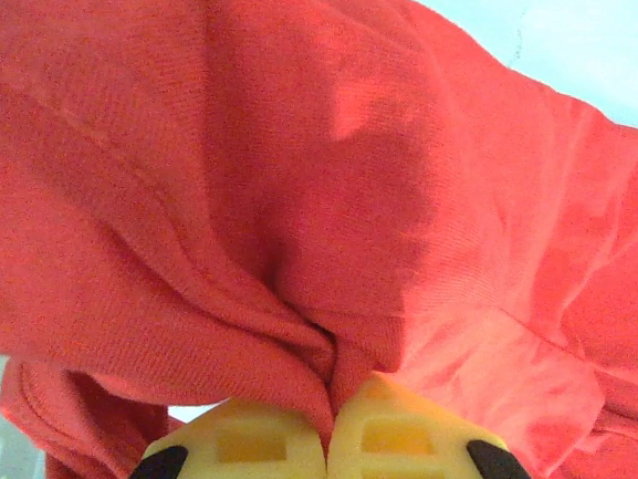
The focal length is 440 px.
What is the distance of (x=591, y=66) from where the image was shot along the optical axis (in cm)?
20.1

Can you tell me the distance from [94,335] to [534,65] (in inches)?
8.70

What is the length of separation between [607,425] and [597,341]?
1.72 inches

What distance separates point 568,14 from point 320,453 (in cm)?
22.8

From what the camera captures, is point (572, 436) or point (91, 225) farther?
point (572, 436)

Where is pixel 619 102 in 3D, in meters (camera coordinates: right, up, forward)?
(0.140, 0.064, 0.199)

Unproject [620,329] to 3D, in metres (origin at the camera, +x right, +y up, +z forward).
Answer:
(0.139, -0.041, 0.198)

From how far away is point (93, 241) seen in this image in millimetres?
65

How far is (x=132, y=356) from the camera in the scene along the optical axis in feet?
0.210

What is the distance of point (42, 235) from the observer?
0.213 ft

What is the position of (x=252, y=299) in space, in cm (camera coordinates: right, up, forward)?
(-1.1, -1.0, 7.4)

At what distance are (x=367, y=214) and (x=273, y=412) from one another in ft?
0.124

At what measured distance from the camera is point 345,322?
7.8 cm

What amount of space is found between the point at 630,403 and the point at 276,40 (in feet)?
0.751

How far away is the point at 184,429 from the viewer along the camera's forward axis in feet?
0.226

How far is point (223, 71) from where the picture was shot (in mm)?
71

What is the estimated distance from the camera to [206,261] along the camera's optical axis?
2.79 inches

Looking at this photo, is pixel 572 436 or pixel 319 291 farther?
pixel 572 436

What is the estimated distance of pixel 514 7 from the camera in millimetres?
207

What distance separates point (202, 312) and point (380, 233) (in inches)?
1.30
